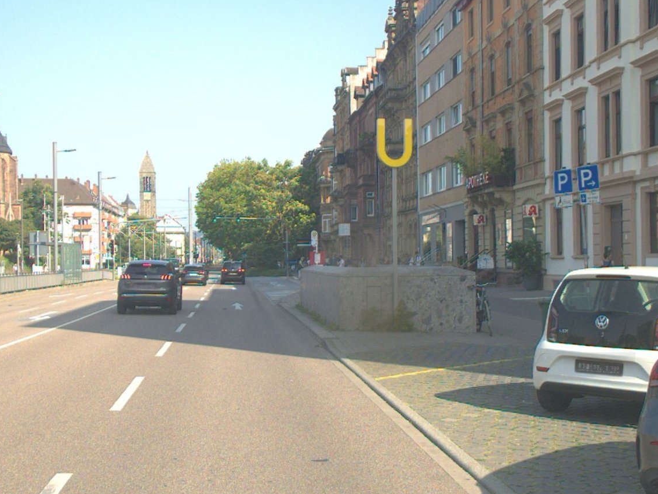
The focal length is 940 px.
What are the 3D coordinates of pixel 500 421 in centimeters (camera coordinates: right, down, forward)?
(166, 160, 915)

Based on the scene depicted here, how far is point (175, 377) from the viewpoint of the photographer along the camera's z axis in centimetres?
1252

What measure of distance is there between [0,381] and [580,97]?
2963 centimetres

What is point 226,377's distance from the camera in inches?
498

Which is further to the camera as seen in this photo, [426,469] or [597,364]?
[597,364]

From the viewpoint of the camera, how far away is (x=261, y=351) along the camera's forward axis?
16.6m

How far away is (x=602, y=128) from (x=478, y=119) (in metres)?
16.4

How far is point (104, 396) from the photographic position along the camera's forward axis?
10664 millimetres

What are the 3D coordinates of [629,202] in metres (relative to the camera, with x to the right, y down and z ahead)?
(10.07, -1.42, 32.12)

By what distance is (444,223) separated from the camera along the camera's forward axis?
59.1 metres

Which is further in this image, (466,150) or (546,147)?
(466,150)

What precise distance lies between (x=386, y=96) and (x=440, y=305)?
53.7m

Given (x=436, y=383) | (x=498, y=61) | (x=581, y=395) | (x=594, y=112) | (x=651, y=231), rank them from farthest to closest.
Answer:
(x=498, y=61)
(x=594, y=112)
(x=651, y=231)
(x=436, y=383)
(x=581, y=395)

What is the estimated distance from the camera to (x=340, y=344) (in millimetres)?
17266

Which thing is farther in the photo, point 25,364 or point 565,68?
point 565,68

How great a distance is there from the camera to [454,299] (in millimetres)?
20953

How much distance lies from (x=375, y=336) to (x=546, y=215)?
23928 millimetres

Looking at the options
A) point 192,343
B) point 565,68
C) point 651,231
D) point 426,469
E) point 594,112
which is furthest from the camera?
point 565,68

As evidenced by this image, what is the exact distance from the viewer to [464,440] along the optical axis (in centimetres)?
807

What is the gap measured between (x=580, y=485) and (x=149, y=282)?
22.2m

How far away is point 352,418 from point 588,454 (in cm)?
253

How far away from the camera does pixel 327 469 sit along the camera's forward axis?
22.9 feet

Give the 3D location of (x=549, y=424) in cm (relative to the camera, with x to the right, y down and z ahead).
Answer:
(208, 160, 899)
